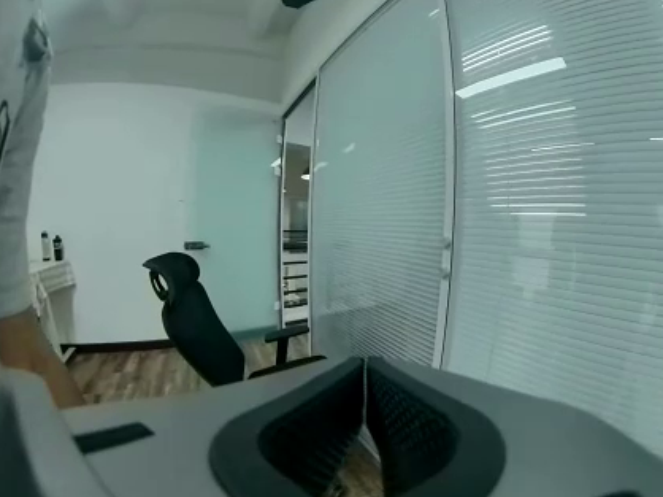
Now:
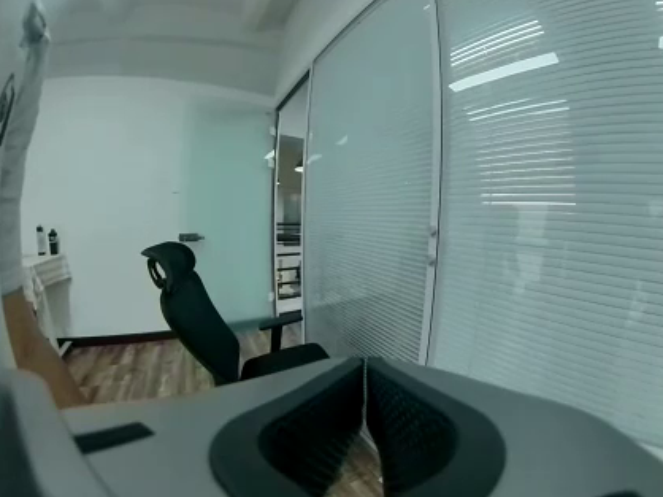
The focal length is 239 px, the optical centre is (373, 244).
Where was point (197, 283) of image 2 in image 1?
[201, 293]
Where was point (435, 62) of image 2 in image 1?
[446, 68]
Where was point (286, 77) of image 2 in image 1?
[292, 84]
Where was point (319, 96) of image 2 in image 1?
[326, 103]
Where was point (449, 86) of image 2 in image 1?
[457, 93]
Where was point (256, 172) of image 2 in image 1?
[262, 180]
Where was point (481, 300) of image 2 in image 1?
[494, 313]
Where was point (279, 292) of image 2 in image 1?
[285, 301]
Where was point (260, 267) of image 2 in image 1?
[266, 275]
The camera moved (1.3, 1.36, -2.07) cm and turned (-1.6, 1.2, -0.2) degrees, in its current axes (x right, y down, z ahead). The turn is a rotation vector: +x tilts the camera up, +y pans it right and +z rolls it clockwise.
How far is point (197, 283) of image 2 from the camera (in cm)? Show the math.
In image 1: (201, 293)
Lens distortion: too large to triangulate
Depth ≈ 83.2 cm
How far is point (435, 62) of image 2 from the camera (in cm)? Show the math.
In image 1: (446, 68)
Lens distortion: too large to triangulate
Depth ≈ 70.5 cm
